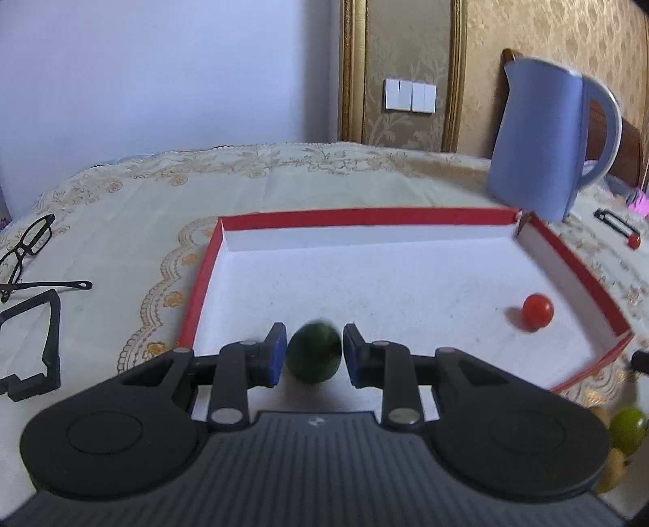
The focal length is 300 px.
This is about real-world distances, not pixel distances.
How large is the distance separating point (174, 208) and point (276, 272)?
187 millimetres

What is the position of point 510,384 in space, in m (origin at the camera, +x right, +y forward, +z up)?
(0.053, 0.064, -0.035)

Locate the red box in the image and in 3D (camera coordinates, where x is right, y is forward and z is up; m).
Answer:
(576, 264), at (0.242, 0.204, -0.007)

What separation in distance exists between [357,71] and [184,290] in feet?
2.360

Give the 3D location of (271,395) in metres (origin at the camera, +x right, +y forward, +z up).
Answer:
(-0.025, 0.150, -0.075)

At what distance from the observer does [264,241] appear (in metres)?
0.259

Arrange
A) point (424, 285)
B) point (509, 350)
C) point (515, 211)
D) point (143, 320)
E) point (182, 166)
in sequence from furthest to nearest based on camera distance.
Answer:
1. point (182, 166)
2. point (515, 211)
3. point (424, 285)
4. point (143, 320)
5. point (509, 350)

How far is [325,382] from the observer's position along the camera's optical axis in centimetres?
15.8

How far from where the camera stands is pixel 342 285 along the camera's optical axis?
226 mm

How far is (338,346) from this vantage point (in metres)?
0.146

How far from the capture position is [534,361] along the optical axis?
161 mm

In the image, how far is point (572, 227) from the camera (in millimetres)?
331

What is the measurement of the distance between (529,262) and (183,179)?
464 mm

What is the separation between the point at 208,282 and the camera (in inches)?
7.64

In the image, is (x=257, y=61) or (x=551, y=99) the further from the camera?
(x=257, y=61)

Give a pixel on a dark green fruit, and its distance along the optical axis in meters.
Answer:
(313, 352), 0.141 meters

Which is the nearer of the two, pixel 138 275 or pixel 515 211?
pixel 138 275

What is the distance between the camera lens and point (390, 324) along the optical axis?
0.636ft

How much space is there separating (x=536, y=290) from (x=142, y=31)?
39.31 inches
